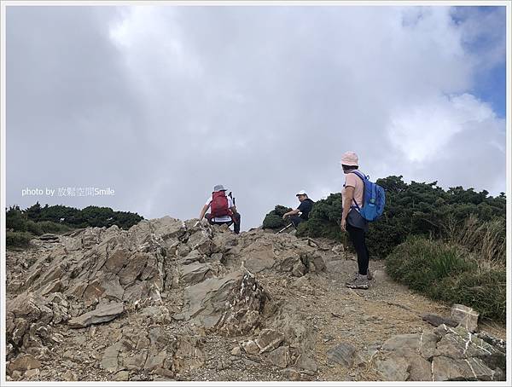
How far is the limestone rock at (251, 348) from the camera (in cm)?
549.6
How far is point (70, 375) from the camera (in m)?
4.88
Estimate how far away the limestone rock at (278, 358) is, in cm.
535.9
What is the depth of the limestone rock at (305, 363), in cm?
537.1
